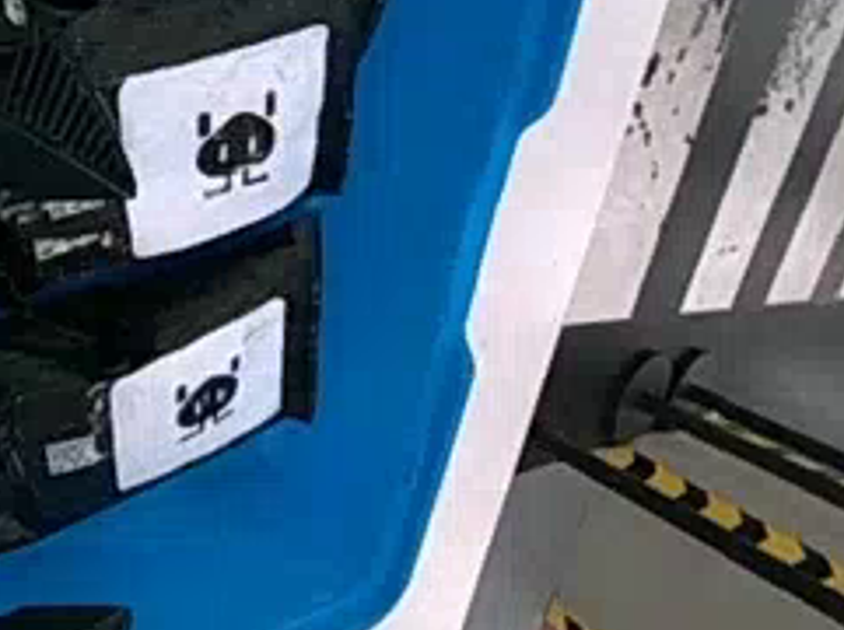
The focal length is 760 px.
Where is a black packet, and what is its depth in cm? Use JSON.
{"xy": [12, 390], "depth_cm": 19.0}
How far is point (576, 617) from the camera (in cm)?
266.8
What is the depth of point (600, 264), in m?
1.955
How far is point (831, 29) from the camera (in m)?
2.278
